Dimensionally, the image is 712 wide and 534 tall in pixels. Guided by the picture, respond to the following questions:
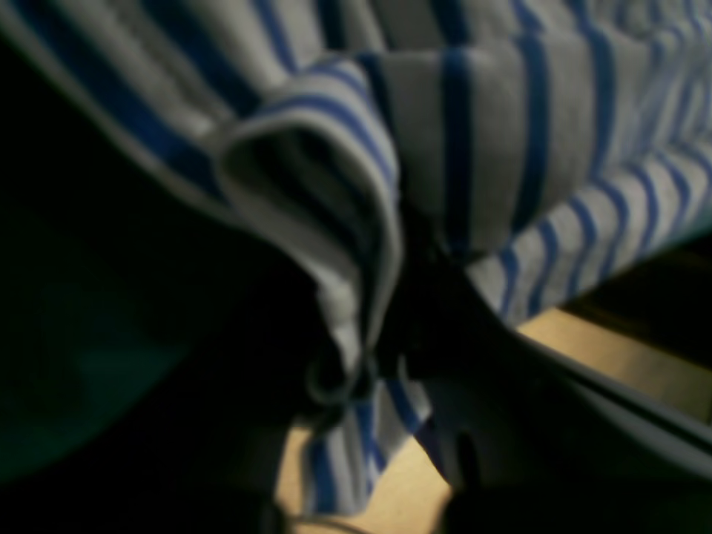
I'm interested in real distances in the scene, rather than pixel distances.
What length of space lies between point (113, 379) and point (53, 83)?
67 mm

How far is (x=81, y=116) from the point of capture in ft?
0.284

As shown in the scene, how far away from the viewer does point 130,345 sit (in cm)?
10.2

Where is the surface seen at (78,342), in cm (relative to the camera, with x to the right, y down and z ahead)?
(-6.5, 1.8, 9.7)

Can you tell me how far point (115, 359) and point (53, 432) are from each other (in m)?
0.022

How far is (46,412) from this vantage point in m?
0.097

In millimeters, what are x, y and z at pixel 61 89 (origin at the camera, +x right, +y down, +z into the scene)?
(-59, -36, 83)

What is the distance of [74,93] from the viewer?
8.3 centimetres

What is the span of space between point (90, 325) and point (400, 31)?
107 millimetres

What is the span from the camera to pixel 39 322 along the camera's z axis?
0.094m

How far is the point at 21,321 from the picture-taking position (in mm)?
92

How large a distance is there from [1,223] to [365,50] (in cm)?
9.3

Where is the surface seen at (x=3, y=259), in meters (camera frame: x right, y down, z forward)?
(-0.076, -0.002, 0.089)

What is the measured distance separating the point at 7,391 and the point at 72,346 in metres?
0.016

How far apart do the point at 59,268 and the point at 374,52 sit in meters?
0.093

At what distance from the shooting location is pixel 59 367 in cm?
9.7

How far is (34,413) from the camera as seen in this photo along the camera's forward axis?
96 mm

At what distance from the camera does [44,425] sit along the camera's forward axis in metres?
0.097
